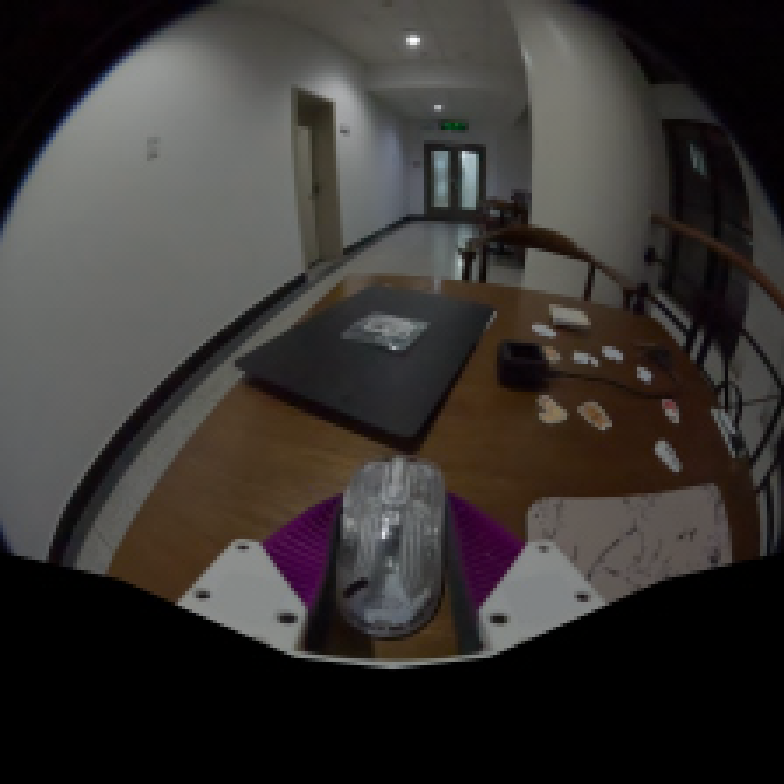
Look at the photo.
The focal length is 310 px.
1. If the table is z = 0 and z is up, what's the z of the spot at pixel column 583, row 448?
Its height is 0 centimeters.
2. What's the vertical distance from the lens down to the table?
The camera is at 19 centimeters.
